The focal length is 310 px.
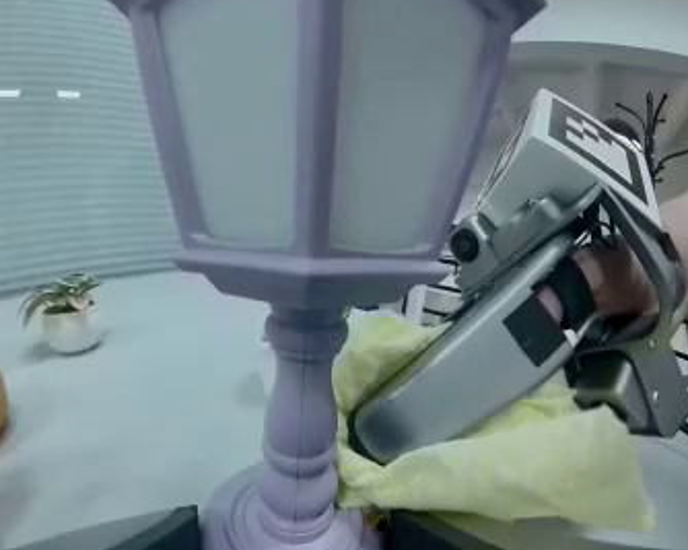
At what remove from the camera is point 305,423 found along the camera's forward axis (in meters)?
0.063

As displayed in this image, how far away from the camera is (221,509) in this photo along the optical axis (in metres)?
0.073

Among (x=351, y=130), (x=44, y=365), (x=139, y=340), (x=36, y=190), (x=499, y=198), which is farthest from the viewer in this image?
(x=36, y=190)

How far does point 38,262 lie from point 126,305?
33.0 centimetres

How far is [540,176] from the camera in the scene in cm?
12.5

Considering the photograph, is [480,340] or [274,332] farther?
[480,340]

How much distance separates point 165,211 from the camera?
72.2 centimetres

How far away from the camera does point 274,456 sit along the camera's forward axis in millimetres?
65

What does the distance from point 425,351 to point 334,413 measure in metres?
0.043

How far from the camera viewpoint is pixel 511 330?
9.2 centimetres

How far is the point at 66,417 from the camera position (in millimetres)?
139

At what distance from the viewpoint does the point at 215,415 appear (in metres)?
0.172

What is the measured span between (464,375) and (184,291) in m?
0.537

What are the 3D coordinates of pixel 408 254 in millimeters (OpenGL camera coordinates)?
(11, 4, -55)

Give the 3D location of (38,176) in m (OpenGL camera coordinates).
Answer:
(-0.608, 0.247, -0.471)

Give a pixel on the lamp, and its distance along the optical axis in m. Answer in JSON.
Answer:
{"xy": [310, 213], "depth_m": 0.043}

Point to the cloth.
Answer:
[511,464]

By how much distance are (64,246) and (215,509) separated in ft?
2.424

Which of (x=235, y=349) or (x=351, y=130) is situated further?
(x=235, y=349)
